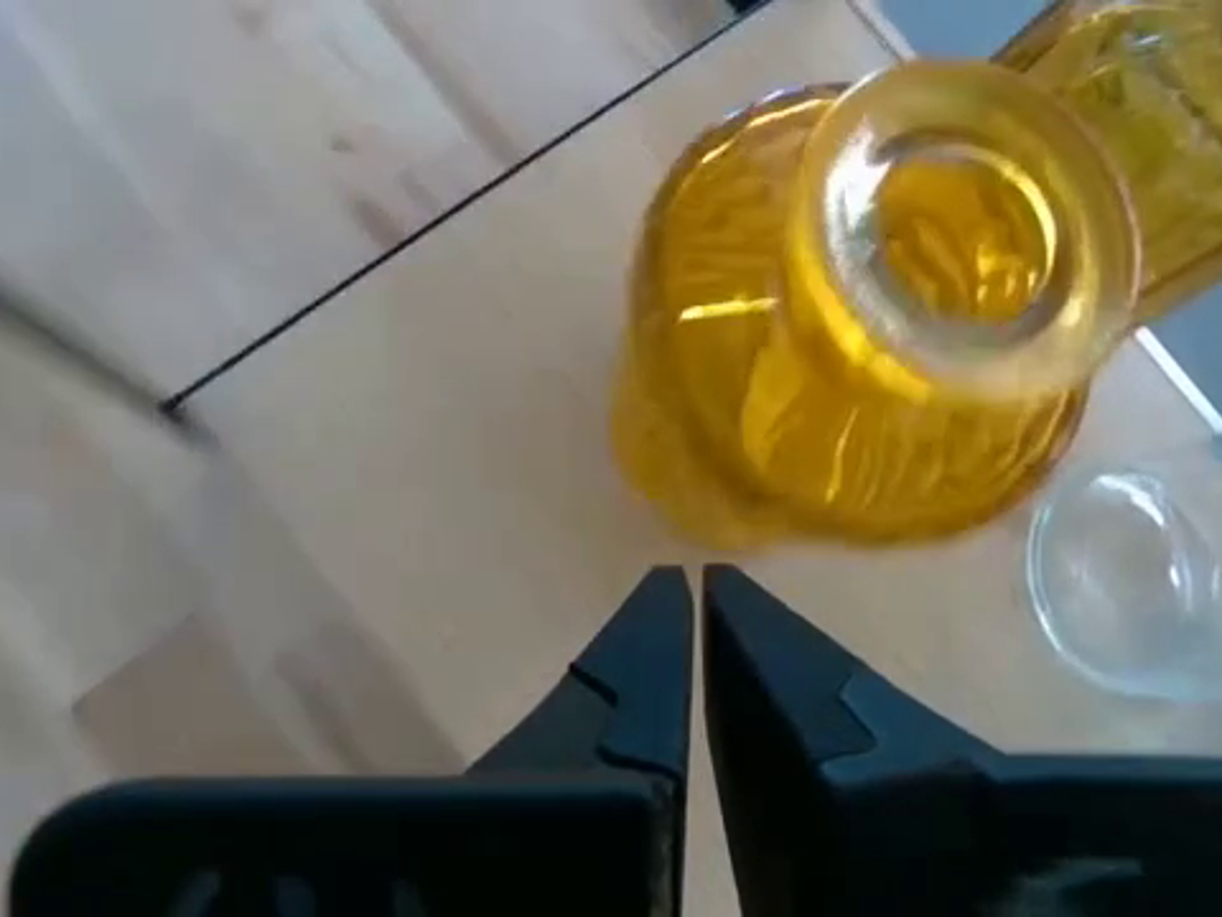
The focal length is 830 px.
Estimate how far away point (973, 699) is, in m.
0.194
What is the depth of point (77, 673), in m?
0.203
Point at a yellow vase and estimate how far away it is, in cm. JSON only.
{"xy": [887, 284], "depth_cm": 9.6}
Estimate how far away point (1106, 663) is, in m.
0.200
